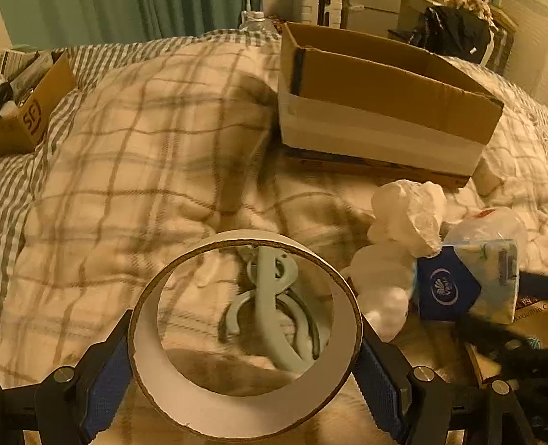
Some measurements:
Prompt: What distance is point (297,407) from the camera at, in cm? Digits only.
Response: 10.0

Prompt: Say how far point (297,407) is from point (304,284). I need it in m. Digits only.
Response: 0.114

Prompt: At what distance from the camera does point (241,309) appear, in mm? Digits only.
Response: 191

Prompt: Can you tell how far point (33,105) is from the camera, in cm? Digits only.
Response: 35.0

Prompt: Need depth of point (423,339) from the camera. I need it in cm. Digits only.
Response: 18.0

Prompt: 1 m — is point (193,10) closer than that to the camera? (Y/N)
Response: N

